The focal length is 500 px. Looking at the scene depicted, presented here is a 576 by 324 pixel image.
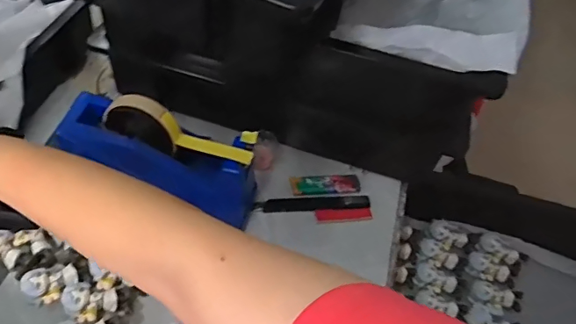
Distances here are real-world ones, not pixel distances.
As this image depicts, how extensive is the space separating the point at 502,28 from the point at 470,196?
0.806ft

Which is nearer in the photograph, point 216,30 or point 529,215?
point 216,30

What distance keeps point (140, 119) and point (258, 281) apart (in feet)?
0.873

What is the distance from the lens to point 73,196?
31.9 centimetres

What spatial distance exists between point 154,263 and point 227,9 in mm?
202

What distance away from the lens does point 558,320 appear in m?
0.607

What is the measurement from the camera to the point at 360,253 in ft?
1.763

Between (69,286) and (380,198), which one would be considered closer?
(69,286)

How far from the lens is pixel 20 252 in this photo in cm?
46.4

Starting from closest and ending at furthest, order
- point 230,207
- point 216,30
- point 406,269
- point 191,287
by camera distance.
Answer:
point 191,287
point 216,30
point 230,207
point 406,269

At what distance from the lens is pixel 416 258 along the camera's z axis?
64.9 cm

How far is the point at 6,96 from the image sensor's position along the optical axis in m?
0.501

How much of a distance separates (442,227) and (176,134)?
1.239ft

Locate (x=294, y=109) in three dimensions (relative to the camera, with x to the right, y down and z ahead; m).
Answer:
(0.006, -0.060, 0.565)

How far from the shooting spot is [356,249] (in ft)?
1.772

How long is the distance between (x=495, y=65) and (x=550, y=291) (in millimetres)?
350

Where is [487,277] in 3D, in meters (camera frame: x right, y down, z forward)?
(0.241, 0.140, 0.636)

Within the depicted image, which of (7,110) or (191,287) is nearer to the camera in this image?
(191,287)

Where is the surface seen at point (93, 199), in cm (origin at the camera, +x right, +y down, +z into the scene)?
(-13.0, 2.5, 31.9)

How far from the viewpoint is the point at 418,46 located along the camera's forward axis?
1.457 ft

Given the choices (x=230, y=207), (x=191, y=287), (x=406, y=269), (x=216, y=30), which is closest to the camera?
(x=191, y=287)

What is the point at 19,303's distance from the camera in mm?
454

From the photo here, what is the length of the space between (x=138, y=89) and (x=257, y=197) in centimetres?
20.7
